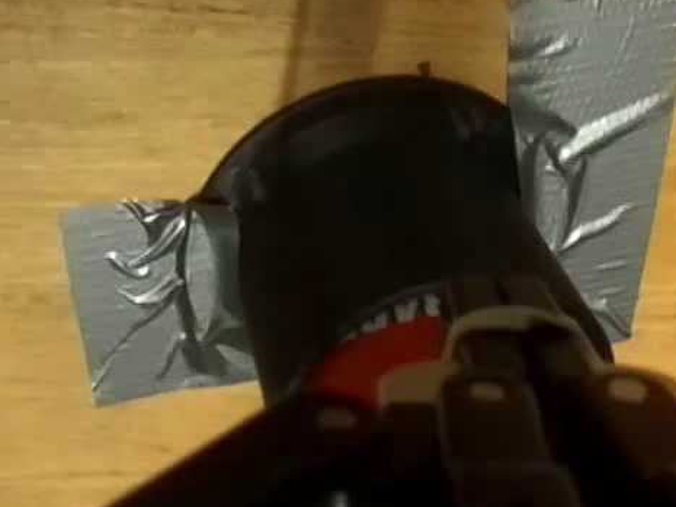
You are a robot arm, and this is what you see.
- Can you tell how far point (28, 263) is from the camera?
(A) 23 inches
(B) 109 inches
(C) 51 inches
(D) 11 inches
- D
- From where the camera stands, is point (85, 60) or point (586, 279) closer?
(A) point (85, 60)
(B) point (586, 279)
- A
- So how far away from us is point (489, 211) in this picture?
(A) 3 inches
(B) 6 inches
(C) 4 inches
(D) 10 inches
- D
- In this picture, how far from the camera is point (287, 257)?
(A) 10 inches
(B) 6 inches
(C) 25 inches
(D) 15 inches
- A
